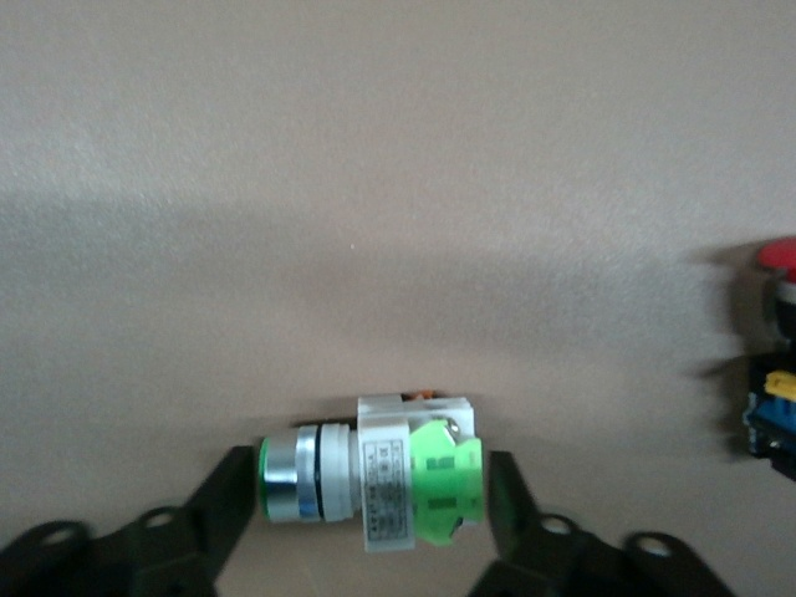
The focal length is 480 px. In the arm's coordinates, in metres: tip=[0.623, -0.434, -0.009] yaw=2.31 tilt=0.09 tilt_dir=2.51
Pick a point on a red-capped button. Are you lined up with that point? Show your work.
Red-capped button: pixel (777, 255)
Where the gripper would land: (371, 486)
Gap right in the picture ~ 0.132 m
Gap up in the picture ~ 0.075 m
Picture right, in the arm's axes = (cos(yaw), sin(yaw)) = (cos(2.31), sin(2.31)) = (-0.674, 0.739)
Picture up, in the arm's axes = (-sin(yaw), cos(yaw)) = (-0.739, -0.674)
Move = gap right * picture right + gap up * picture up = 0.132 * (-0.674, 0.739) + 0.075 * (-0.739, -0.674) = (-0.144, 0.047) m
New position = tip + move = (0.623, -0.434) + (-0.144, 0.047) = (0.479, -0.387) m
Length of the move = sqrt((-0.144)**2 + 0.047**2) = 0.151 m
Lined up (within 0.02 m)? 0.151 >= 0.02, so no
